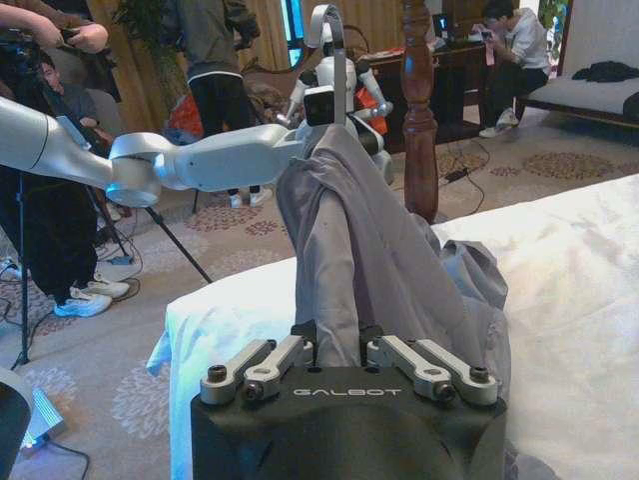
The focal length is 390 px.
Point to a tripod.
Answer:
(180, 240)

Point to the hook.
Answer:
(337,31)

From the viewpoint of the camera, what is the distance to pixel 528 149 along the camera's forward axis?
3.192 m

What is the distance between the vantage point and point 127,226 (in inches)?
111.38

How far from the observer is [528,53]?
3195 millimetres

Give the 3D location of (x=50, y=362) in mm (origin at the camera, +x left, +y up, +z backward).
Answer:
(1118, -507, -1635)

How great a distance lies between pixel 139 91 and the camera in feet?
14.183

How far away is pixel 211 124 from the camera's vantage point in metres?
2.544

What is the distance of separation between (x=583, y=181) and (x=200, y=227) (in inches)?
101.03

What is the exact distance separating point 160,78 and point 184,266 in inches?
119.10

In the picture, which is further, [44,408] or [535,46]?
[535,46]

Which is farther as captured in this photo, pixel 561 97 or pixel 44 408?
pixel 561 97

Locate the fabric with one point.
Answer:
(359, 230)

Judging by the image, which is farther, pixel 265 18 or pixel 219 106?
pixel 265 18

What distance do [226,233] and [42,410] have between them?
4.581 ft

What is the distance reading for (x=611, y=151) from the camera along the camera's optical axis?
115.53 inches

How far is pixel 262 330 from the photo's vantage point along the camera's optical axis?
0.696m

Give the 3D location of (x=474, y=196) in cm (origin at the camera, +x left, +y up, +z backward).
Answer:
(-104.5, 30.2, -254.3)

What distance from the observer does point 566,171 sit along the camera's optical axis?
2720mm

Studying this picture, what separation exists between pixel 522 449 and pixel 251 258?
184.7 cm
